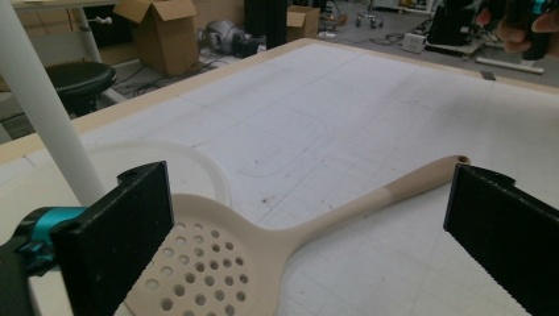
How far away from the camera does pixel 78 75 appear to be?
1019 mm

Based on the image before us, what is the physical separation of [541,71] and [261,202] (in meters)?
3.249

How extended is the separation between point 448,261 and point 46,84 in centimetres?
29.2

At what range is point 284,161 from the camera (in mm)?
308

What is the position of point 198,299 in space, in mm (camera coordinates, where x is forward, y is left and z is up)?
(167, 48, -83)

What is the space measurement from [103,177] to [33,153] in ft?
0.388

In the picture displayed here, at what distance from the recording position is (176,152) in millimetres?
297

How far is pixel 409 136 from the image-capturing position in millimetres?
355

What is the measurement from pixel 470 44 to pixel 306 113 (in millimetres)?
3304

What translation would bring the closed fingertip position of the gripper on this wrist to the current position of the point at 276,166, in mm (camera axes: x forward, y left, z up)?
(187, 13, -2)

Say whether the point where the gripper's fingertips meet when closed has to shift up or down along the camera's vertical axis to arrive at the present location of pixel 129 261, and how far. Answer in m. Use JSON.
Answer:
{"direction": "down", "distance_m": 0.018}

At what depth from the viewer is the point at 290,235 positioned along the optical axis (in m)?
0.221

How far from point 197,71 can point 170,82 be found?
25.0 cm

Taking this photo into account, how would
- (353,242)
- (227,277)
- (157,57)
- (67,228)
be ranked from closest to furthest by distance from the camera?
(67,228) < (227,277) < (353,242) < (157,57)

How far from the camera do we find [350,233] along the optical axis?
0.762 ft

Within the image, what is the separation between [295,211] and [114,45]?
8.589 ft

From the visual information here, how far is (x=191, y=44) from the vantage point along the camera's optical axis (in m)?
2.163

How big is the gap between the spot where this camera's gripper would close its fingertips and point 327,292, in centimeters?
11.6

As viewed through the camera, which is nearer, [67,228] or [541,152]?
[67,228]

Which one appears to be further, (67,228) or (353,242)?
(353,242)

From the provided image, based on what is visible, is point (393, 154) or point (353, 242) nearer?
point (353, 242)

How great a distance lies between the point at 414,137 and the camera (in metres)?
0.354

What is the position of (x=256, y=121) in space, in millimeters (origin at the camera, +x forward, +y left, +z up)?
(376, 31, 48)

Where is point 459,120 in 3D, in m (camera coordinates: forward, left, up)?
(0.393, -0.248, 0.052)

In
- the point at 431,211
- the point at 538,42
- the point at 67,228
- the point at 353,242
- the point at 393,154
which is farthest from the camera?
the point at 538,42

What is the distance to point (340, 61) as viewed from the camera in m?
0.585

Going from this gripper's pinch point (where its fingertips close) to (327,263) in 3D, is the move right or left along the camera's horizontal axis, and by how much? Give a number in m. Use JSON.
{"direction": "right", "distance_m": 0.025}
